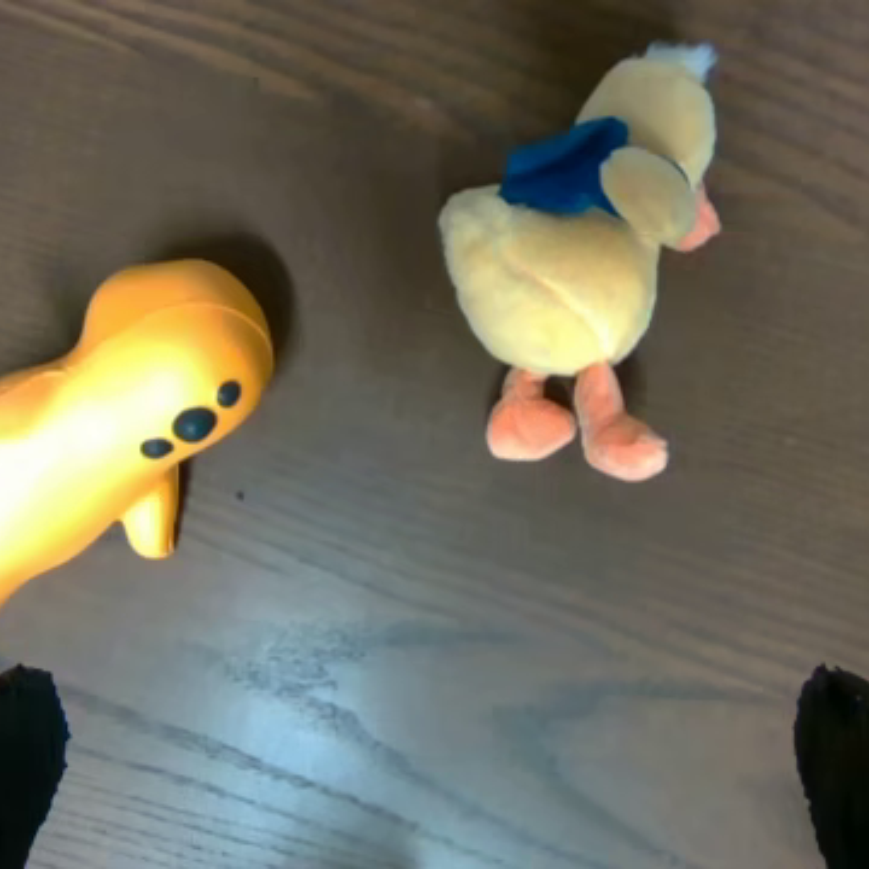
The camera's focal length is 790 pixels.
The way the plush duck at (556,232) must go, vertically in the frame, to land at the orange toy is down.
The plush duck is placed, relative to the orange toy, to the right in this shot.
